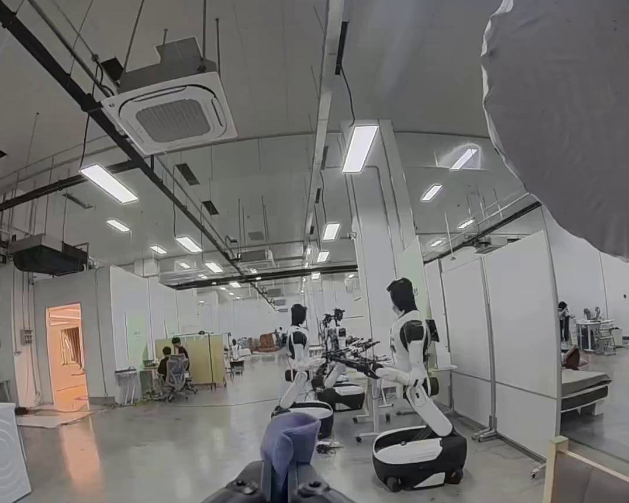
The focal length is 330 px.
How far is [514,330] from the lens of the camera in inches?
101.19

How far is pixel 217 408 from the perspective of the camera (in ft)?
18.009

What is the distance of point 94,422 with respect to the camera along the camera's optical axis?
4.322 meters

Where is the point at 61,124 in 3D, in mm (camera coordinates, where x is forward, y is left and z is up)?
(4567, 4276, 2554)

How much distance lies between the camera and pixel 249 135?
679.9 cm

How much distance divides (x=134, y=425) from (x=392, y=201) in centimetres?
621.0

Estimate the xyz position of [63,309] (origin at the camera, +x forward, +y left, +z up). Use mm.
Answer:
(6424, 6038, -1117)

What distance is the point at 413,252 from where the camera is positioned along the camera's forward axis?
3704 mm

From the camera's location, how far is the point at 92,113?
9.300ft

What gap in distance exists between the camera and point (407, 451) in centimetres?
204.3

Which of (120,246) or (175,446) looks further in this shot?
(120,246)

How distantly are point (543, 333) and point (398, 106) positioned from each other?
17.402ft

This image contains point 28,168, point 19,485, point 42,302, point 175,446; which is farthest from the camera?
point 42,302

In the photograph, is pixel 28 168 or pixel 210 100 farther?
pixel 28 168

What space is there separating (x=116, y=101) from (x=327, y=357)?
3.329 metres

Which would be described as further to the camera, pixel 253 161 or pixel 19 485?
pixel 253 161

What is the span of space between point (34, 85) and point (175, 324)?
6573 mm

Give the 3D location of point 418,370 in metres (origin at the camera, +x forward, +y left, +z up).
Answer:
(2.145, -0.739, -0.790)

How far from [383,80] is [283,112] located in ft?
6.406

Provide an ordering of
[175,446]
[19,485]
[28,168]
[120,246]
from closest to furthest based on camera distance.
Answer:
[19,485] < [175,446] < [28,168] < [120,246]

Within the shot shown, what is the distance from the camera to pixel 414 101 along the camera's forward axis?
6027 mm

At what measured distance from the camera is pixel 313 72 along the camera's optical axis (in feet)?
16.867

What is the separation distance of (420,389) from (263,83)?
17.069 ft
